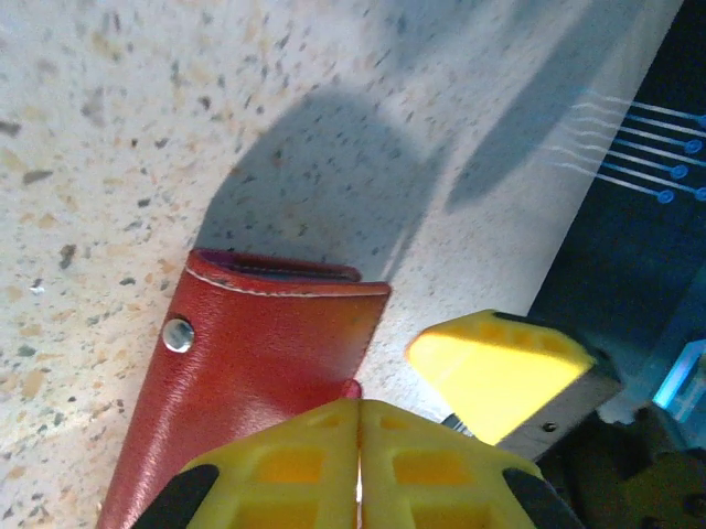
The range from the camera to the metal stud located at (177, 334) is 9 cm.
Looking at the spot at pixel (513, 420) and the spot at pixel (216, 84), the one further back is the spot at pixel (513, 420).
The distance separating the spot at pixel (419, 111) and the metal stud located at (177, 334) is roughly 10 cm.
